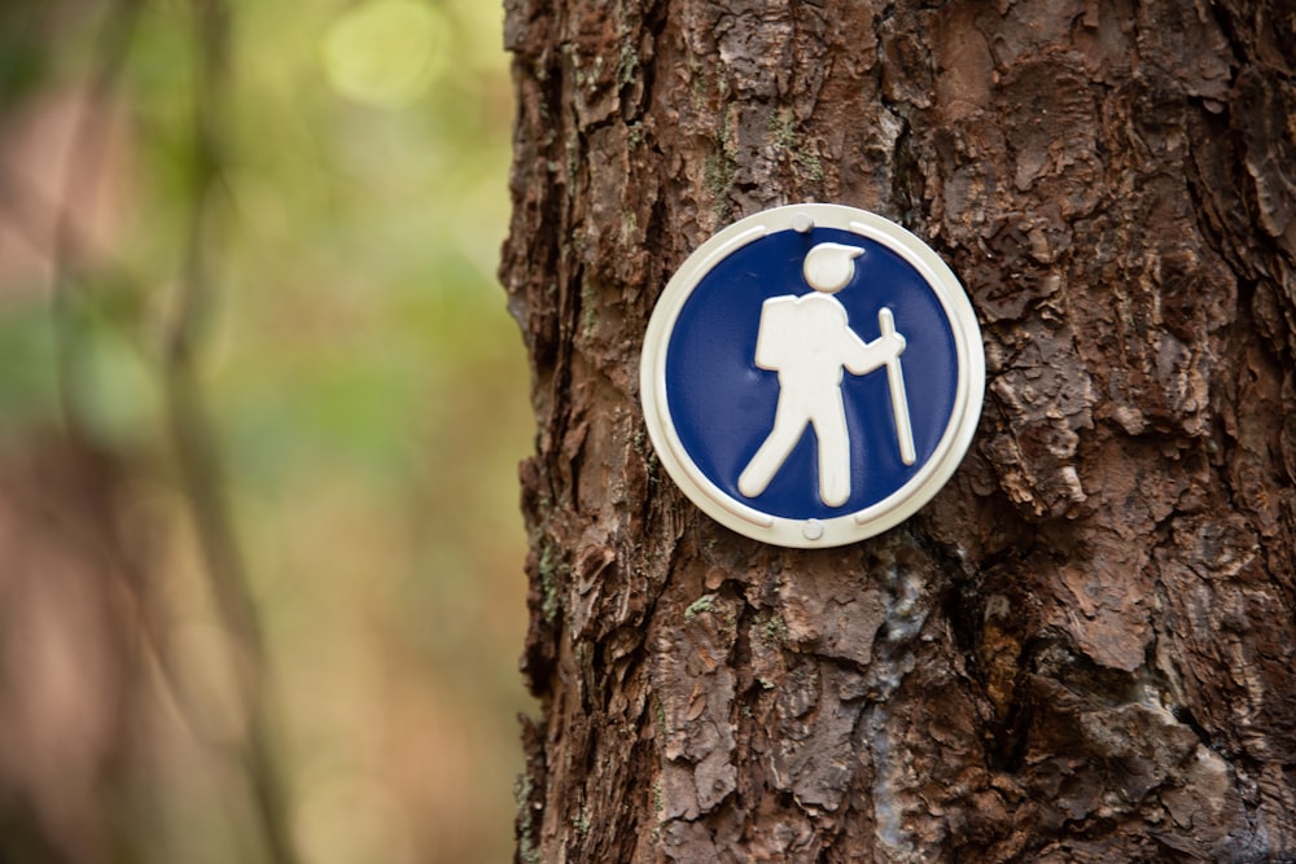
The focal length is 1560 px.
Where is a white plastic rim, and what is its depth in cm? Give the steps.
Position in the image: (909, 488)
Edge pixels: (668, 473), (960, 286)
Apparent span = √((960 − 668)² + (473 − 286)²) = 347 px
Physical span ≈ 9.0 cm
Distance from the camera = focal length × physical span / apparent span = 1560 × 9.0 / 347 = 40.5 cm
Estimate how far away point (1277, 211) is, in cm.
41.1
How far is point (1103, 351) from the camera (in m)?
0.410
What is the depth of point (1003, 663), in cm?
40.9
